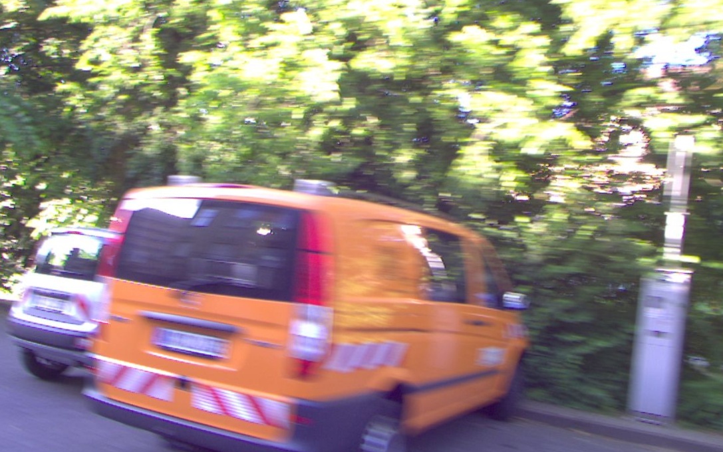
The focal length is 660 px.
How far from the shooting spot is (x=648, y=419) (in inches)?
284

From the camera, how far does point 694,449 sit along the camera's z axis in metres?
6.28

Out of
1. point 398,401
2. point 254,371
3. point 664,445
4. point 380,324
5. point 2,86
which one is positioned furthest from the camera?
point 2,86

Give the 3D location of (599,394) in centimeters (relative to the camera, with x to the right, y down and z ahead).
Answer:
(274, 186, 739)

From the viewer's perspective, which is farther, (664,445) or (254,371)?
(664,445)

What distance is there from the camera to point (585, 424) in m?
6.85

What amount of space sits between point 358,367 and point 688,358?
21.8 ft

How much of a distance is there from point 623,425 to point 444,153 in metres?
3.80

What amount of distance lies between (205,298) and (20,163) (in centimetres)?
797

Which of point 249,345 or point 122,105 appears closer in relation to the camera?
point 249,345

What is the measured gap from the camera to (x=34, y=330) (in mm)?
6093

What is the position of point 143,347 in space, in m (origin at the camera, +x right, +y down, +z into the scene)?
(-1.35, 0.73, 4.01)

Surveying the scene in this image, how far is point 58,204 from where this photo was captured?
13.1 meters

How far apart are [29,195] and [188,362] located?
39.5 ft

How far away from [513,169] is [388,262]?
15.2 ft

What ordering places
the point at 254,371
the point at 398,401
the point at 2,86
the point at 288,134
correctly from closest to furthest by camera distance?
the point at 254,371, the point at 398,401, the point at 288,134, the point at 2,86

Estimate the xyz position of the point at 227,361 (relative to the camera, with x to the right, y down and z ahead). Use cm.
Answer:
(-78, 75, 374)

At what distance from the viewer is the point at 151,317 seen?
13.2ft

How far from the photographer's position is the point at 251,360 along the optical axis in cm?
363

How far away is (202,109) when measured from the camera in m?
6.83

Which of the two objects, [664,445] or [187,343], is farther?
[664,445]

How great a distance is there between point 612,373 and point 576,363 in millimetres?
1018

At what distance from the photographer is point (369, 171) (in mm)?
9207
